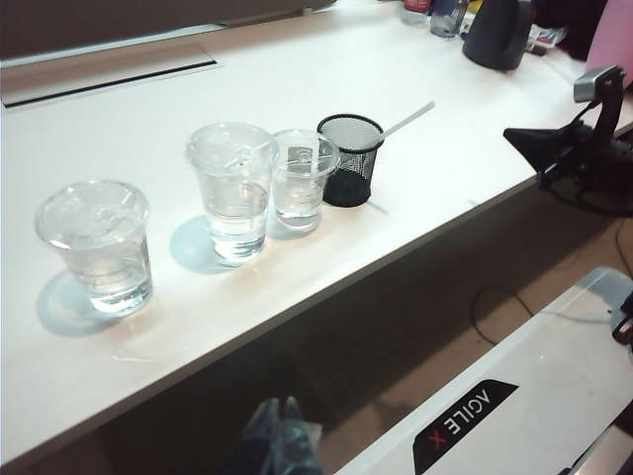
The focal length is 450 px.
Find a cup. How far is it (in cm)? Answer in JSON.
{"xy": [93, 222], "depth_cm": 41.2}
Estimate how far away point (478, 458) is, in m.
0.405
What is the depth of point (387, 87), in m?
0.911
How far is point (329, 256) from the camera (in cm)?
57.5
